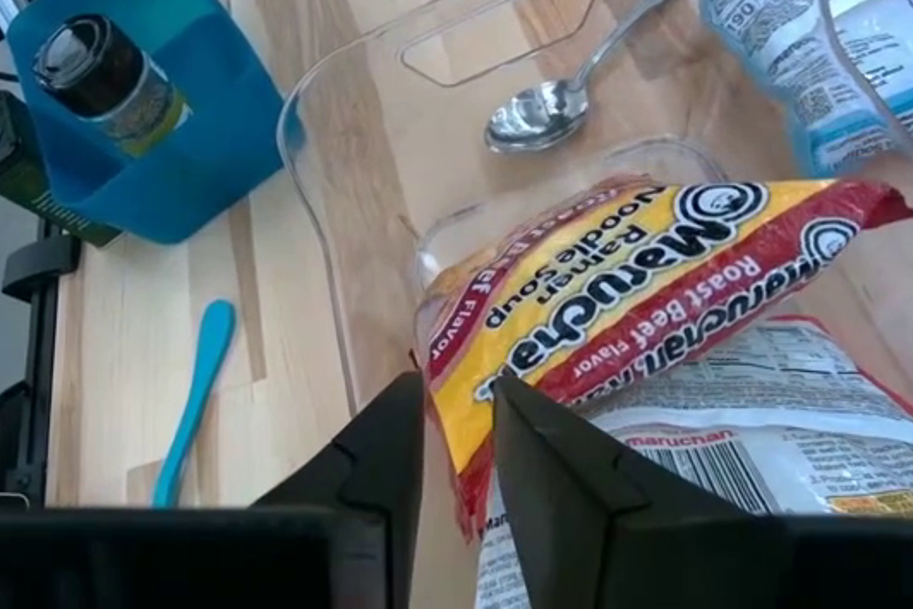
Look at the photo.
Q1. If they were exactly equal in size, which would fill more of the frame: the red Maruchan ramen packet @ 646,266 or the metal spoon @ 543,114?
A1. the red Maruchan ramen packet

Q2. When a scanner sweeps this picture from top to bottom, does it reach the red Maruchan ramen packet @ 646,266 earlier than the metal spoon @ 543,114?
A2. no

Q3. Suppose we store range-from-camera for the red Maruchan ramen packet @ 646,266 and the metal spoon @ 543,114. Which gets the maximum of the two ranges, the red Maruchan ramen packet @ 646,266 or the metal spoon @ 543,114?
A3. the metal spoon

